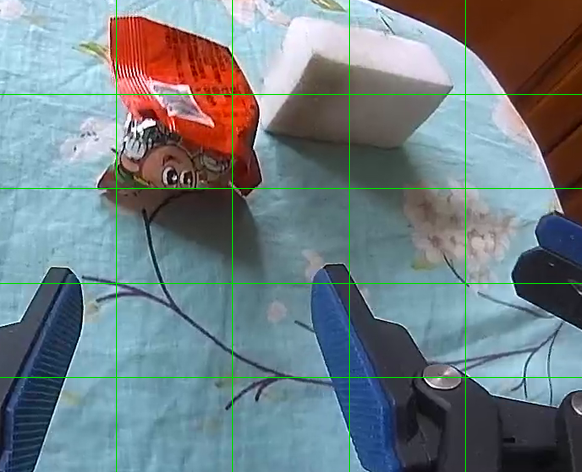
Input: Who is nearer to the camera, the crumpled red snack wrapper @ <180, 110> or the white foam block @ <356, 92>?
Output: The crumpled red snack wrapper.
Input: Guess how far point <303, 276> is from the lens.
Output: ~19.8 centimeters.
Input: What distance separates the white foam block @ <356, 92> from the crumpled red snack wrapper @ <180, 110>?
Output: ~8.9 centimeters.
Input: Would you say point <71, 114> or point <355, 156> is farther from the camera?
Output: Point <355, 156>.
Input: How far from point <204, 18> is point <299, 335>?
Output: ~15.9 centimeters.
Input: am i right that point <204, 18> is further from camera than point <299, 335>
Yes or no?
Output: Yes.
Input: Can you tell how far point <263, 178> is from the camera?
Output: ~21.0 centimeters.
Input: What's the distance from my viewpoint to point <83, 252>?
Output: ~16.0 centimeters.
